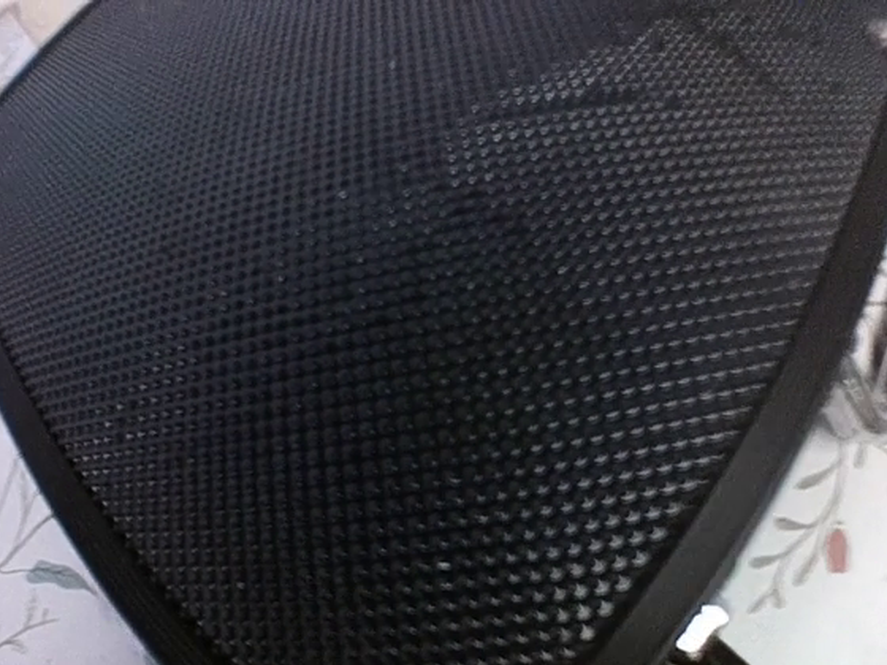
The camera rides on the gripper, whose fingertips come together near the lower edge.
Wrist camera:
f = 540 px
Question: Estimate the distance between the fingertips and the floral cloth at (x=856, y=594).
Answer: I'd put it at 0.086 meters.

